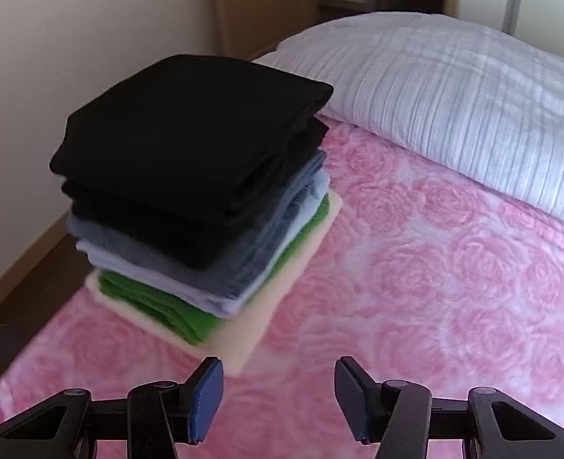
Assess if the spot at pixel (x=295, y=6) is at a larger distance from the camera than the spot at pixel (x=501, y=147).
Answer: Yep
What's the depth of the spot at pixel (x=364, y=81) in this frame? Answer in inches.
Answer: 29.6 in
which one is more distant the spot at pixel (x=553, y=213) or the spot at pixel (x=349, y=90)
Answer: The spot at pixel (x=349, y=90)
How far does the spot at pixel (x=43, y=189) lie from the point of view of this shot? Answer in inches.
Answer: 50.7 in
